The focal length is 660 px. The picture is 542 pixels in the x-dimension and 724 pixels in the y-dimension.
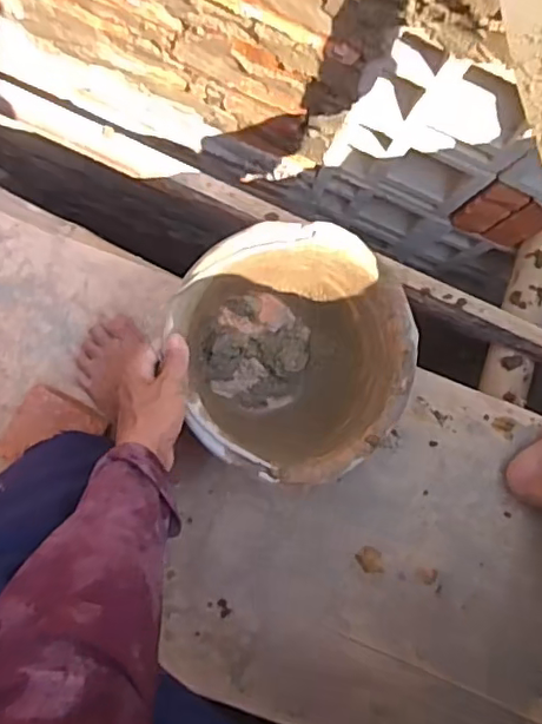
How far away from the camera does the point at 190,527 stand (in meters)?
0.813

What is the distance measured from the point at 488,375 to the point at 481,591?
0.958 ft

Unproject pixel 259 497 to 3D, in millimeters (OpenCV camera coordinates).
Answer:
(-13, 166, 814)

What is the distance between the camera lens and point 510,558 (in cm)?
81.9

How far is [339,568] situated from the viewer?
0.824 meters

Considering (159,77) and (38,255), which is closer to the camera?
(38,255)

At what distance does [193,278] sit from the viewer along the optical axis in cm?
62.6

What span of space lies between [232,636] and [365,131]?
0.656 meters

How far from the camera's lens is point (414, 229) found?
1.073 meters

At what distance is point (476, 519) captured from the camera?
826 mm

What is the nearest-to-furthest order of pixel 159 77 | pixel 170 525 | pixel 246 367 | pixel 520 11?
pixel 520 11
pixel 170 525
pixel 246 367
pixel 159 77

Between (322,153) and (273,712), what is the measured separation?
0.734 meters

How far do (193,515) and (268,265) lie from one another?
0.324 meters

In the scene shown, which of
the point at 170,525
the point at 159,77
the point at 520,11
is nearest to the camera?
the point at 520,11

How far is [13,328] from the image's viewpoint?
0.820 metres

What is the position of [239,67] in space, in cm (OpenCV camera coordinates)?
(-3.6, -34.3, 76.1)

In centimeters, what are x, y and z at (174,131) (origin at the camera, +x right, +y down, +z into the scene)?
(-16.3, -39.3, 111.7)

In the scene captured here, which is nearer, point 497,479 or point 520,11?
point 520,11

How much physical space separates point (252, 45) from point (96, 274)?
12.83 inches

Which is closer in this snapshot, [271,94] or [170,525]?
[170,525]

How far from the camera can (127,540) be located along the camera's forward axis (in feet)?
1.524

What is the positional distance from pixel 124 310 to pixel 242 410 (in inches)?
7.53

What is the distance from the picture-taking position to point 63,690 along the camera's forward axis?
35.9 centimetres
